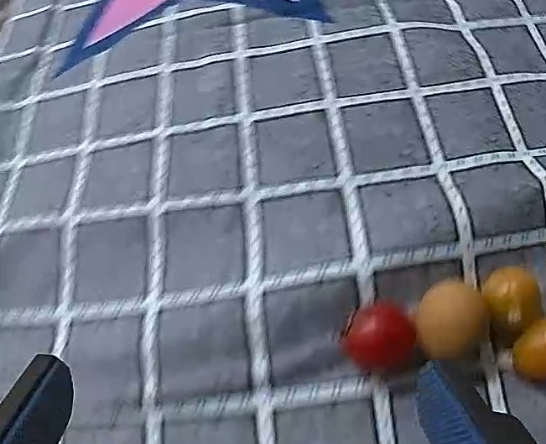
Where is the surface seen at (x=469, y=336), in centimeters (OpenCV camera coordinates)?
(6.3, 3.7, 15.5)

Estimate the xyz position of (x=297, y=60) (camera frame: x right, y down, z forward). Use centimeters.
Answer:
(1.3, -8.0, 24.8)

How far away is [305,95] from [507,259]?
0.117m

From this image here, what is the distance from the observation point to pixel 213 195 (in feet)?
0.702

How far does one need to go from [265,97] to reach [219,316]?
10.8cm

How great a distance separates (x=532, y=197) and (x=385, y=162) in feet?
0.206

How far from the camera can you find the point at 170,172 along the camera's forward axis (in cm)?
22.3

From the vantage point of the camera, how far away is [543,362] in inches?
5.96

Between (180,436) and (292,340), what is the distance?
0.170 feet

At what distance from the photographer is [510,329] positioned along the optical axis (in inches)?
6.24

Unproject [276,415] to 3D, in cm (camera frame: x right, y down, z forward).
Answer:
(0.2, 6.5, 16.7)

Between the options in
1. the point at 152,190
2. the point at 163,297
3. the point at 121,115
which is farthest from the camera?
the point at 121,115

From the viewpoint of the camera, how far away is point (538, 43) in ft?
0.774

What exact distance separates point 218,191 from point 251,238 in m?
0.027

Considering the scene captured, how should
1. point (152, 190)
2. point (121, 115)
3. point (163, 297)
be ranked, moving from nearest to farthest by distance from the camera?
point (163, 297) < point (152, 190) < point (121, 115)

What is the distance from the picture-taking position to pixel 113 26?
28.5 cm

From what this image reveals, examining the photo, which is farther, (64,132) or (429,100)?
(64,132)

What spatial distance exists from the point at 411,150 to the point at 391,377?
0.096 meters

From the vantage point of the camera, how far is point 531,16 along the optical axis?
0.246m

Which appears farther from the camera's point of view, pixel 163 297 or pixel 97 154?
pixel 97 154

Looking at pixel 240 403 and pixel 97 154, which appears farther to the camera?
pixel 97 154

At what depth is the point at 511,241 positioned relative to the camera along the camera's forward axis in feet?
0.596

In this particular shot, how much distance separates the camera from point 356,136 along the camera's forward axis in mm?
220
